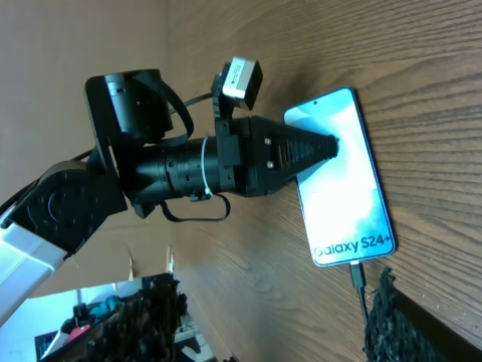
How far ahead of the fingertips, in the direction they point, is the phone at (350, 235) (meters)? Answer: Around 0.180 m
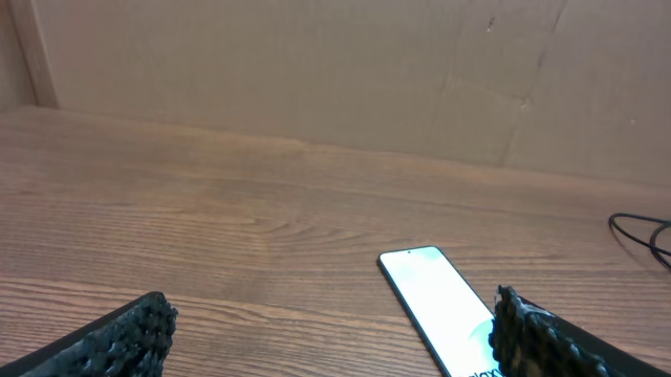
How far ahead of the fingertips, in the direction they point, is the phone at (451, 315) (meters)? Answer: Around 0.149 m
